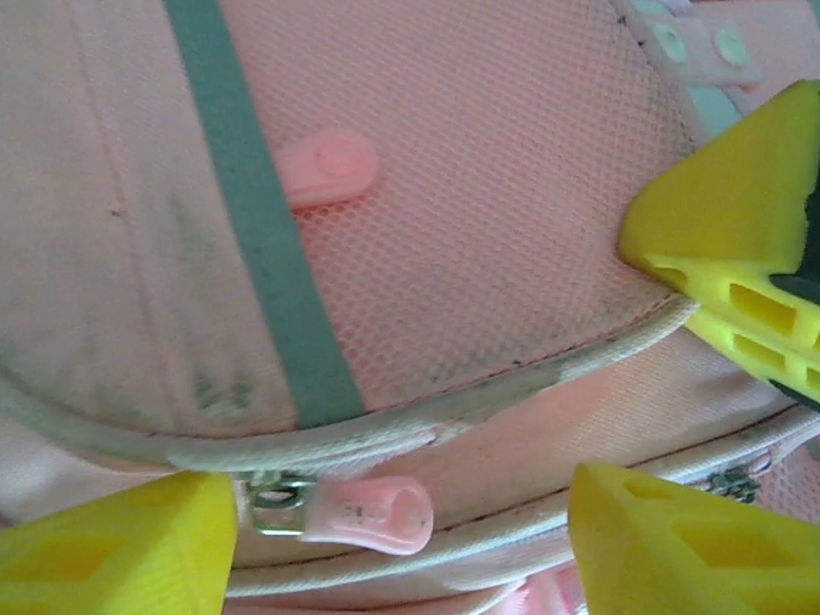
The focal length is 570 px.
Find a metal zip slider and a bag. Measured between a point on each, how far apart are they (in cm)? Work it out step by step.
Metal zip slider: at (329, 513), depth ≈ 9.8 cm
Bag: at (278, 192), depth ≈ 10.1 cm
Gap across the image ≈ 5.7 cm
Depth gap = 10.1 - 9.8 = 0.3 cm
Straight-line distance = √(gap across the image² + depth gap²) = √(5.7² + 0.3²) = 5.7 cm
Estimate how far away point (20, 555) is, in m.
0.07
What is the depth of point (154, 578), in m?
0.07
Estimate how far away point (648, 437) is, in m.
0.13
